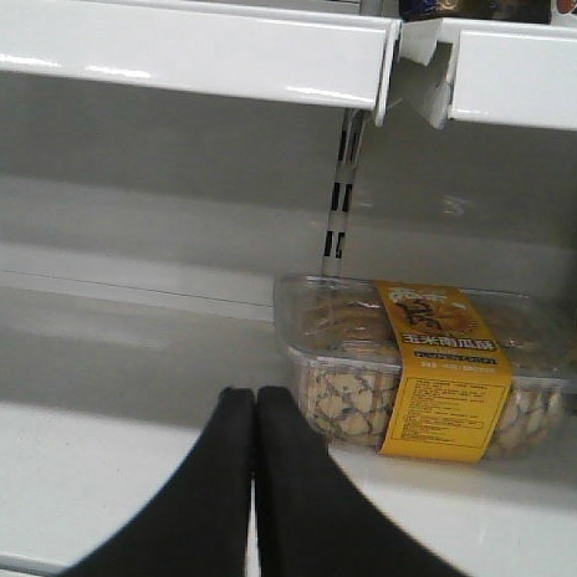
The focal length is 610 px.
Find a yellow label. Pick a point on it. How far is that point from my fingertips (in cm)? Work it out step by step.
Where the fingertips would meet: at (255, 431), depth ~ 12.0 cm
Yellow label: at (437, 367), depth ~ 40.9 cm
Ahead = object depth - fingertip depth = 40.9 - 12.0 = 28.9 cm
Right of the fingertips ~ 12.1 cm
Down from the fingertips ~ 2.9 cm
Straight-line distance = sqrt(ahead**2 + right**2 + down**2) = sqrt(28.9**2 + 12.1**2 + 2.9**2) = 31.5 cm
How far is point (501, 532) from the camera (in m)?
0.398
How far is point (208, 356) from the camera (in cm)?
58.0
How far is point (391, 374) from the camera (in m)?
0.415
